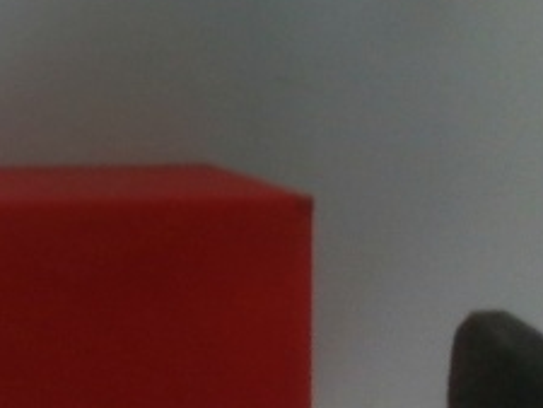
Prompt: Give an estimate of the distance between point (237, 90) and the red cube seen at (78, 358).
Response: 6.5cm.

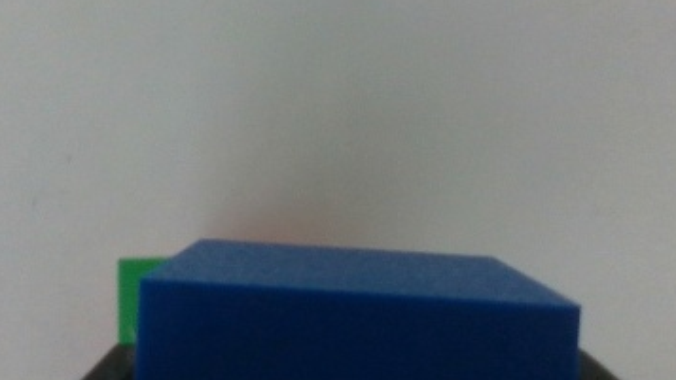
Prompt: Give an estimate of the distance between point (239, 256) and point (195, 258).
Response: 0.9cm.

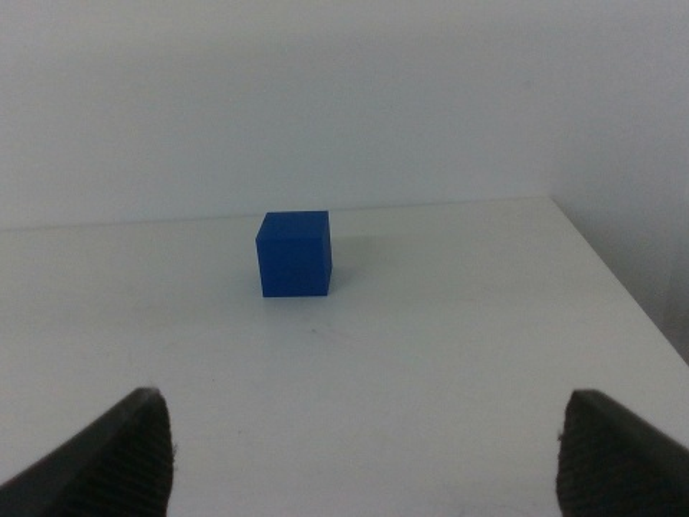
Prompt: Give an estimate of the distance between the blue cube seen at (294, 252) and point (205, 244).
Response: 15.9cm.

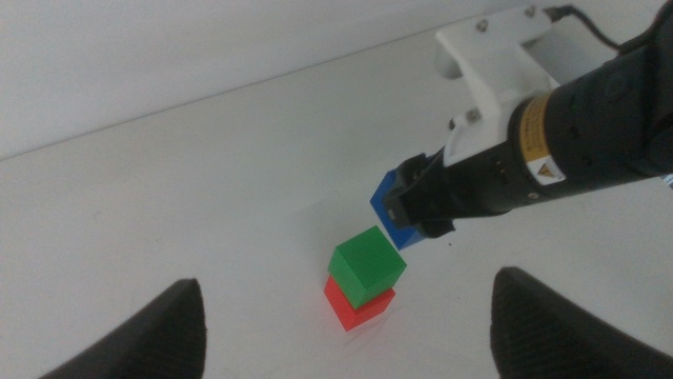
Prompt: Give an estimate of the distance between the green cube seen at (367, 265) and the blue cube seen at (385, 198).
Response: 9.4cm.

